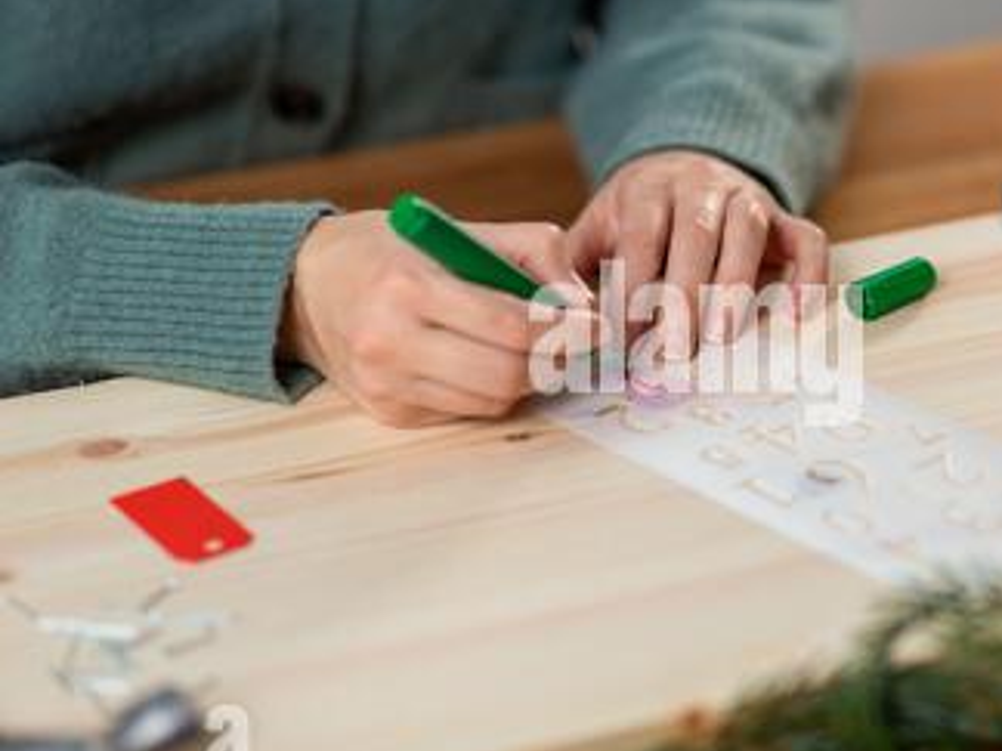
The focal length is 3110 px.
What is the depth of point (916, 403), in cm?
103.6
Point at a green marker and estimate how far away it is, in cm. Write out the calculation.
Position in the image: (462, 251)
Edges: (394, 208), (561, 307)
Size in the image = √((561 − 394)² + (307 − 208)²) = 194 px
Physical size ≈ 6.4 cm
Depth = focal length × physical size ÷ size in the image = 3110 × 6.4 ÷ 194 = 102.6 cm
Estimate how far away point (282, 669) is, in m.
0.92
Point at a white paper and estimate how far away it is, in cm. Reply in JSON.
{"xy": [861, 477], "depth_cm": 99.4}
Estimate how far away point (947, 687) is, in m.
0.88
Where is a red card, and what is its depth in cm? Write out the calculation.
Position in the image: (184, 520)
Edges: (112, 499), (245, 545)
Size in the image = √((245 − 112)² + (545 − 499)²) = 141 px
Physical size ≈ 4.5 cm
Depth = focal length × physical size ÷ size in the image = 3110 × 4.5 ÷ 141 = 99.3 cm
